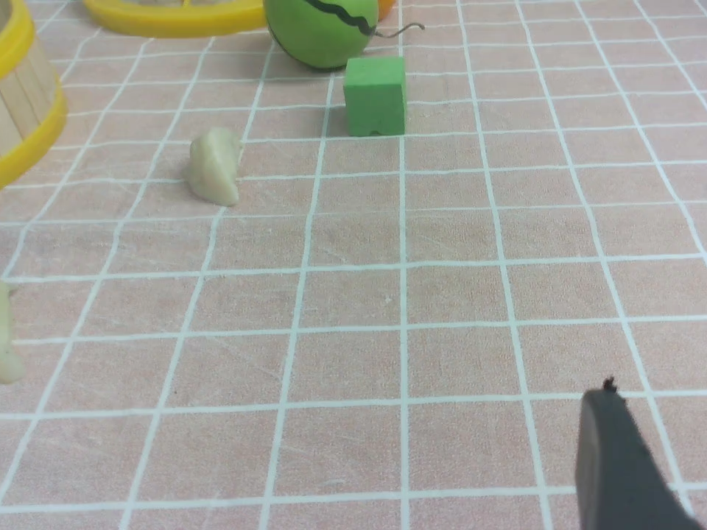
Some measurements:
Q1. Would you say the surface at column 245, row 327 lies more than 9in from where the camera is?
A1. yes

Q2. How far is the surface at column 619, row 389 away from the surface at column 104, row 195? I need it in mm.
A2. 287mm

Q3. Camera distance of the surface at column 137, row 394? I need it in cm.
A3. 27.8cm

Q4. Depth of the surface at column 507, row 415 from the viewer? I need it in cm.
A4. 25.1cm

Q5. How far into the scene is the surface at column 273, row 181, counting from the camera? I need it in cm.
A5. 38.1cm

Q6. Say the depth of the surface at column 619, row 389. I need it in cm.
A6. 25.4cm

